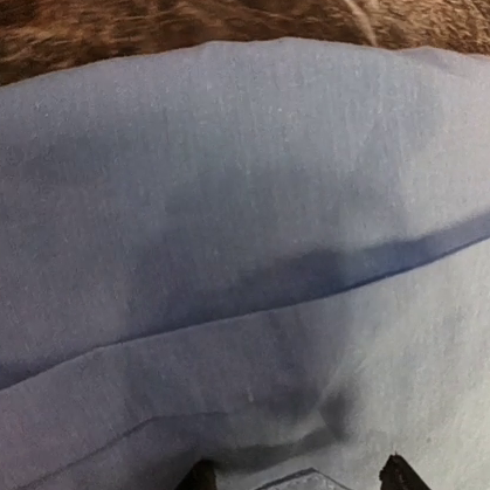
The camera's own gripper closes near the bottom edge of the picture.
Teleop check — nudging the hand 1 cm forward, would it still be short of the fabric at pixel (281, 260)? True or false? true
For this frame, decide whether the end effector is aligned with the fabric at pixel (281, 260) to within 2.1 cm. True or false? false
